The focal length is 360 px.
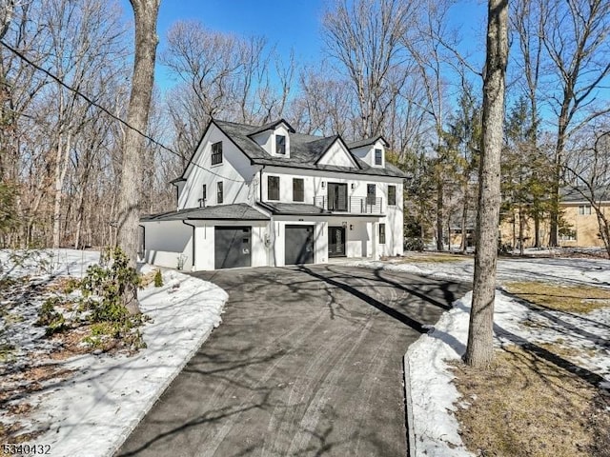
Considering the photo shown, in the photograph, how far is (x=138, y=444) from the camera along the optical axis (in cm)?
394

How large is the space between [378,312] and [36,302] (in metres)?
8.30

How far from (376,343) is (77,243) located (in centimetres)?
2622

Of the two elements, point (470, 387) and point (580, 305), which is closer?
point (470, 387)

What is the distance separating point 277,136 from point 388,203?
27.8 feet

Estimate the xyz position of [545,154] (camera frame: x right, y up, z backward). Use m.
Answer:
(9.58, 2.94, -14.51)

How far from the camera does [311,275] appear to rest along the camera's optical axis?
1465cm

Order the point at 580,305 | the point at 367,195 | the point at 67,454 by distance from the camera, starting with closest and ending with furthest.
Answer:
the point at 67,454 → the point at 580,305 → the point at 367,195

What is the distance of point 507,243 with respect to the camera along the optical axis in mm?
30188

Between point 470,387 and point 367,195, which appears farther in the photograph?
point 367,195

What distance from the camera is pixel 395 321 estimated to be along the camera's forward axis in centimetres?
862

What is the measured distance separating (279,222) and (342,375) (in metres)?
12.9

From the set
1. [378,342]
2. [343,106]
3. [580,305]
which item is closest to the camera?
[378,342]

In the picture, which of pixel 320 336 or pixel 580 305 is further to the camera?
pixel 580 305

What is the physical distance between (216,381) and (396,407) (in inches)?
103

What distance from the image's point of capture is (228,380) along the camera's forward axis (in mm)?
5504

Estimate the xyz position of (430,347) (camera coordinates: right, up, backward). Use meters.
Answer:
(2.35, -2.24, -6.83)

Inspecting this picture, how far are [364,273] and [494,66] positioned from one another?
1040cm

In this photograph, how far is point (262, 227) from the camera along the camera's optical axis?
18.2 meters

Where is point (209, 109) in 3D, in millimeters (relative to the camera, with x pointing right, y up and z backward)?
(-8610, 10666, -32750)

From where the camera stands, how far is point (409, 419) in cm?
447

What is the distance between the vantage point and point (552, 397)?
16.4 feet

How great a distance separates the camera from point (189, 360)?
6.17 m
